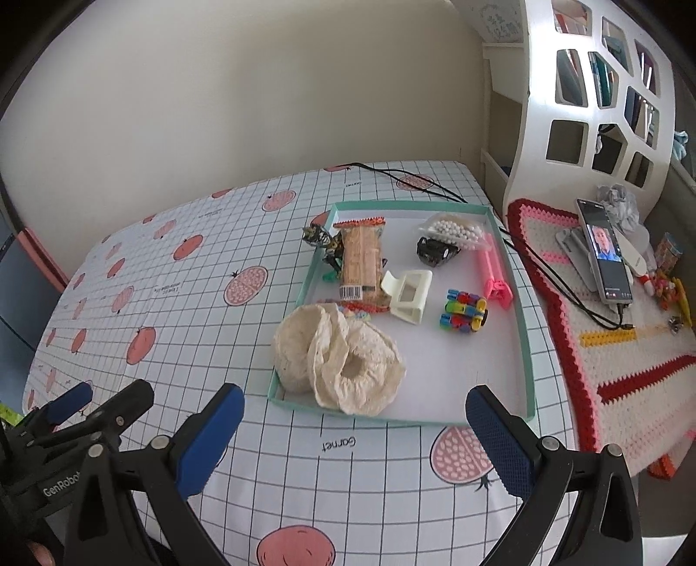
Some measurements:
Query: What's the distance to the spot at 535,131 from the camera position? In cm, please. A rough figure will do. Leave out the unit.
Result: 23
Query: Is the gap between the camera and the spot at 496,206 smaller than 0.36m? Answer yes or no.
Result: No.
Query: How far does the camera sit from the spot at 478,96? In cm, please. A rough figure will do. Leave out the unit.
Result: 41
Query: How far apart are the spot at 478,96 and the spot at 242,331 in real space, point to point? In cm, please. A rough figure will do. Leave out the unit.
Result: 66
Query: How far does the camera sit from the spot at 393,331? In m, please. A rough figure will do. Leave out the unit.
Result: 0.27
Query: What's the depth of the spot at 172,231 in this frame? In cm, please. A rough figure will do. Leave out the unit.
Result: 50
